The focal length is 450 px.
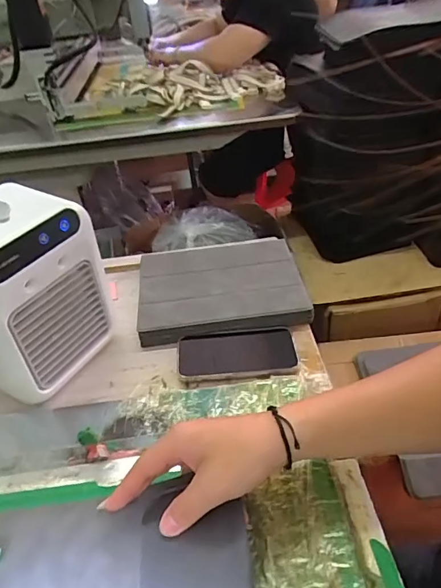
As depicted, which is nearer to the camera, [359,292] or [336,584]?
[336,584]

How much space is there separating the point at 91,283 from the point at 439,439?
0.397 m

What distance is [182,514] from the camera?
36.2 cm

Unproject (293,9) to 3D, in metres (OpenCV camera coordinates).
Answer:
(0.218, -0.847, 1.338)

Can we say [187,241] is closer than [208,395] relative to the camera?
No

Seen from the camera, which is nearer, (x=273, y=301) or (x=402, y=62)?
(x=273, y=301)

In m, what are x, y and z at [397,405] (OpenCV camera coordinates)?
(0.158, 0.099, 0.399)

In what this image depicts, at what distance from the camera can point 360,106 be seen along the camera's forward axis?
4.154 ft

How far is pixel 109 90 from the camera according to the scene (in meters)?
1.279

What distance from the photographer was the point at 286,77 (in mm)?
1288

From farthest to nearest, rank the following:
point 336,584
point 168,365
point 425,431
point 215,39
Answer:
point 215,39, point 168,365, point 425,431, point 336,584

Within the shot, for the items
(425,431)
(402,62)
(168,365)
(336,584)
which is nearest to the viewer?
(336,584)

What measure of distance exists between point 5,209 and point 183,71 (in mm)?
1011

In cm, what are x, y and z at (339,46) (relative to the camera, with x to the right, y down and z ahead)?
(27.0, -56.4, 102.1)

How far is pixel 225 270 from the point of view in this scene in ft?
2.199

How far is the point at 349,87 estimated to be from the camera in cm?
118.4

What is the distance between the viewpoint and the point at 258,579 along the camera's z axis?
365 mm

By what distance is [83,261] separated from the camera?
506 millimetres

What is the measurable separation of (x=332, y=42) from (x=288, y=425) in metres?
0.936

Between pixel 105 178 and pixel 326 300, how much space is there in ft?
3.559

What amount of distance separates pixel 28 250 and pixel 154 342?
20.8 centimetres

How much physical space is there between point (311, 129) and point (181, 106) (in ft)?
1.203

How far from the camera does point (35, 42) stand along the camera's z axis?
3.982 feet
